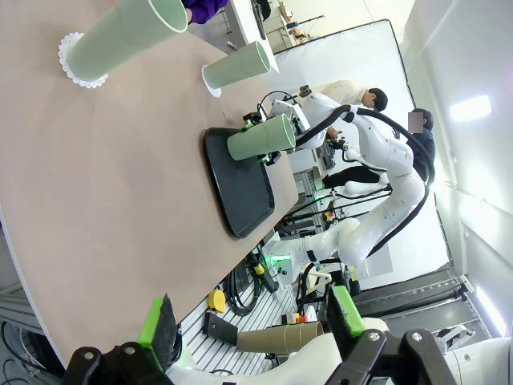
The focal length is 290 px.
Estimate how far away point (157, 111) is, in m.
0.498
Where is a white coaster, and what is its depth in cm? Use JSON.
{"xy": [70, 39], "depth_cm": 30.3}
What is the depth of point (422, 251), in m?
3.376
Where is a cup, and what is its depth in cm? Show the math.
Location: (269, 136)
Edges: (256, 125), (265, 153)
Apparent span = √((265 − 256)² + (153 − 125)²) = 29 px
True span ≈ 7.1 cm
Depth = focal length × true span / apparent span = 290 × 7.1 / 29 = 71.0 cm
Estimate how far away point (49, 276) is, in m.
0.239
